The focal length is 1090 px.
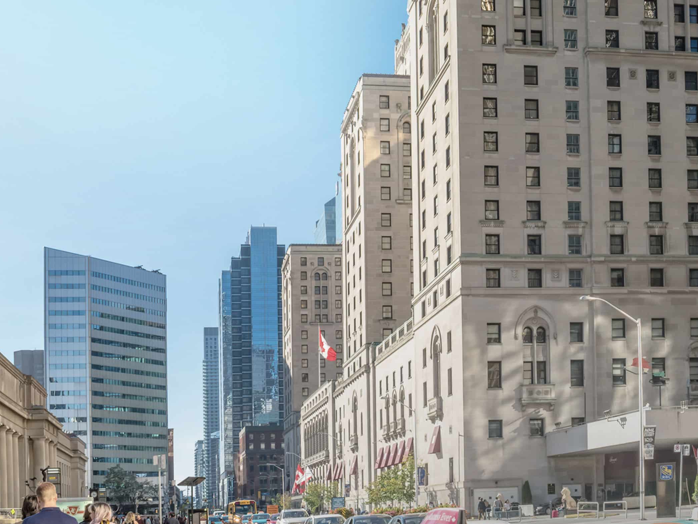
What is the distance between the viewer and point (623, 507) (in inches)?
2572

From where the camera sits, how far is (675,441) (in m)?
68.6

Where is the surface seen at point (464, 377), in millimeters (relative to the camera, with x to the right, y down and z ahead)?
(8437, 8468, 79458)

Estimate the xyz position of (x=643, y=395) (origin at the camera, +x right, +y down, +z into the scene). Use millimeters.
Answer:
(20768, 9385, 76938)

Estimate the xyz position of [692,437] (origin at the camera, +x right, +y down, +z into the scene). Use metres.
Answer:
(21.19, 10.81, 67.30)

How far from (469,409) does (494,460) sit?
13.7 feet

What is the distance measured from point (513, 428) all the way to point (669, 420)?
1496cm

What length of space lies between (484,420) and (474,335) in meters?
6.22

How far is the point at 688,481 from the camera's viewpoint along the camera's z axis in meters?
71.2

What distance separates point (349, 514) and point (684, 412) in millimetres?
25072

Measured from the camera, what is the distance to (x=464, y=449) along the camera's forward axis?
7876cm

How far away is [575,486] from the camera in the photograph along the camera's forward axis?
254 ft

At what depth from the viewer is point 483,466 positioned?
7890 centimetres

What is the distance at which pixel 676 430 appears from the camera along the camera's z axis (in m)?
67.0

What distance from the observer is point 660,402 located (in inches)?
3140

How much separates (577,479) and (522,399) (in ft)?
22.7

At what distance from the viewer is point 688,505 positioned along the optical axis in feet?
197
